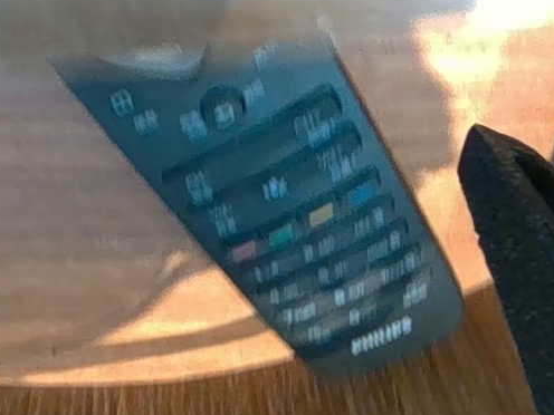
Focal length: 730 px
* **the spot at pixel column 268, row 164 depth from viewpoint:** 156 millimeters
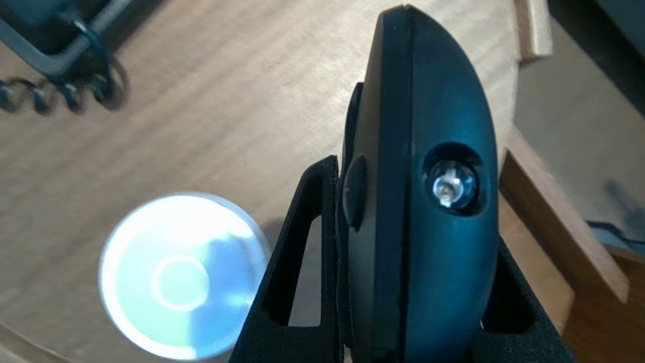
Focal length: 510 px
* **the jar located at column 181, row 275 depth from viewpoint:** 248 millimeters
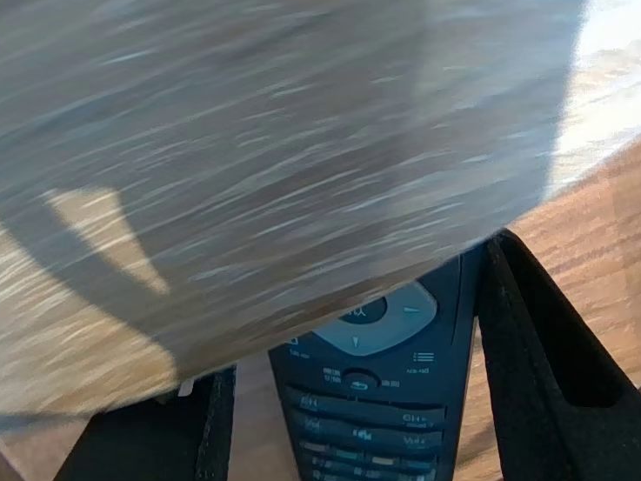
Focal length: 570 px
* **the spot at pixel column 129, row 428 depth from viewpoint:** 80 millimeters
